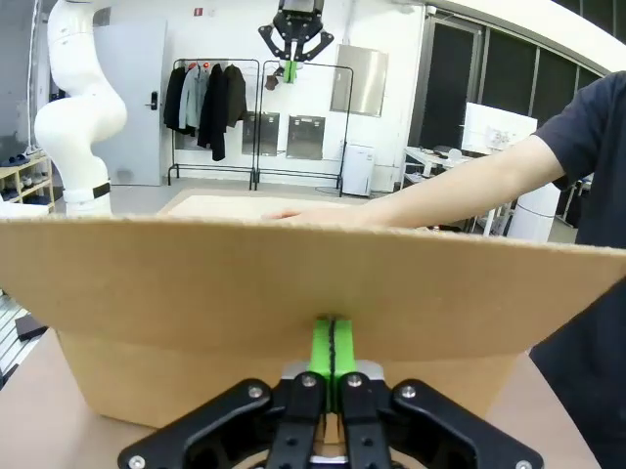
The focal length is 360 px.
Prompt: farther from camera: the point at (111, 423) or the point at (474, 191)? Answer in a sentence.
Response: In terms of distance to the camera, between the point at (111, 423) and the point at (474, 191) the larger belongs to the point at (474, 191).

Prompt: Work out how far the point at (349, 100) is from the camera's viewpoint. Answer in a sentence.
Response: Along the camera's viewing axis, the point at (349, 100) is 3.74 metres out.

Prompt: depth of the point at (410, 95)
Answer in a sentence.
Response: The point at (410, 95) lies at roughly 3.73 metres from the camera.

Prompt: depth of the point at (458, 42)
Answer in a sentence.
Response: The range from the camera to the point at (458, 42) is 3.45 metres.

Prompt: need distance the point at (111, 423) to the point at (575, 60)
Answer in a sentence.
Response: The Euclidean distance from the point at (111, 423) to the point at (575, 60) measures 5.48 metres.

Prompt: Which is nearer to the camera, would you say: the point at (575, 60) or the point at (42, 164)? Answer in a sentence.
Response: Weighing the point at (575, 60) against the point at (42, 164) for camera distance, the nearer is the point at (42, 164).

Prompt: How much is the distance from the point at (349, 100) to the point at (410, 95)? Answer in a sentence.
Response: In the real scene, the point at (349, 100) and the point at (410, 95) are separated by 0.72 metres, point to point.

